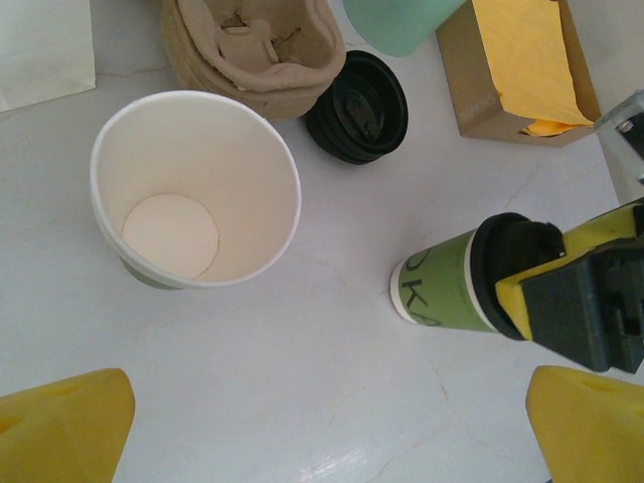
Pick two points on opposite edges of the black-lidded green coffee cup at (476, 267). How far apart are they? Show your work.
Physical size ≈ 7.5 cm
Edge pixels: (467, 329), (484, 222)
Apparent size = √((484 - 467)² + (329 - 222)²) = 108 px
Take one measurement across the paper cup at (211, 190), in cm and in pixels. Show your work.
Physical size ≈ 8.7 cm
Edge pixels: (92, 190), (300, 190)
Apparent size = 300 - 92 = 208 px
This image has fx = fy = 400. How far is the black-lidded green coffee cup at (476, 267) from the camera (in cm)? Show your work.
Depth = focal length · physical size / apparent size = 400 · 7.5 / 108 = 27.8 cm
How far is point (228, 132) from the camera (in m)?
0.20
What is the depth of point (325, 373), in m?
0.31
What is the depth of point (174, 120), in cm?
18.3
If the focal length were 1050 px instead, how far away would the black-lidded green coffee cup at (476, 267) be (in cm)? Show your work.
Depth = focal length · physical size / apparent size = 1050 · 7.5 / 108 = 72.9 cm
